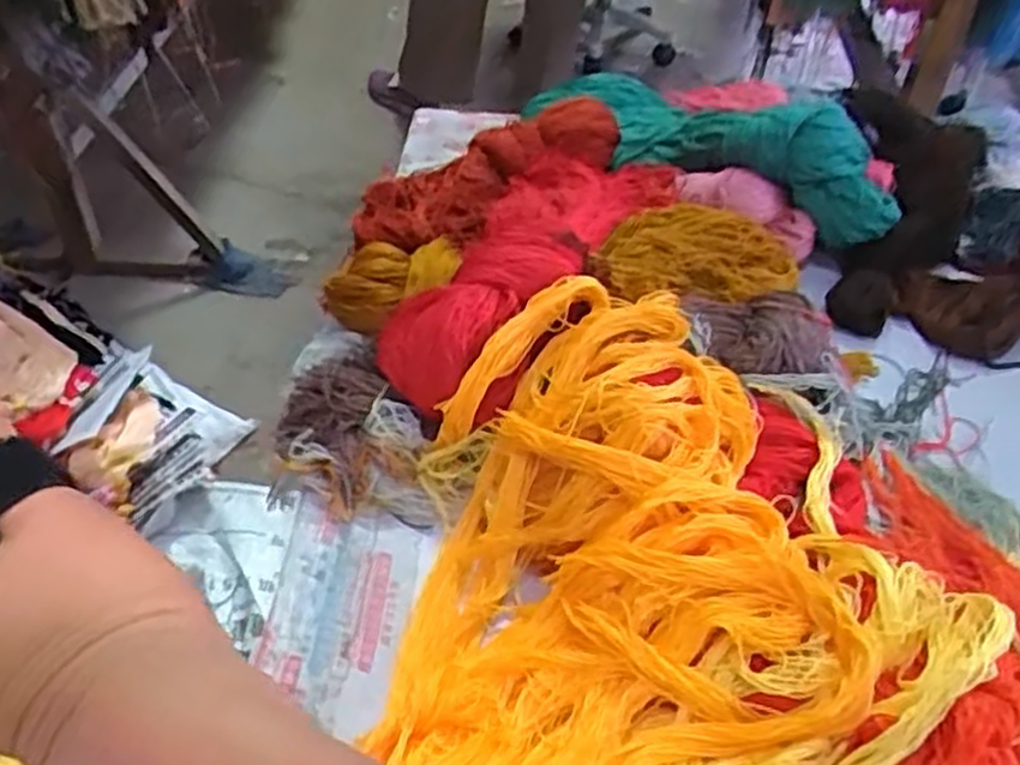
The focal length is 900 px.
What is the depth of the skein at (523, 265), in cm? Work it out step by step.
Edges: (410, 405), (668, 167)
True size ≈ 25.0 cm
Apparent size = √((668 - 410)² + (405 - 167)²) = 351 px
Depth = focal length × true size / apparent size = 900 × 25.0 / 351 = 64.1 cm
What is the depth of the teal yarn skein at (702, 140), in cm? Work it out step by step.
Edges: (551, 89), (900, 219)
True size ≈ 30.9 cm
Apparent size = √((900 - 551)² + (219 - 89)²) = 372 px
Depth = focal length × true size / apparent size = 900 × 30.9 / 372 = 74.8 cm
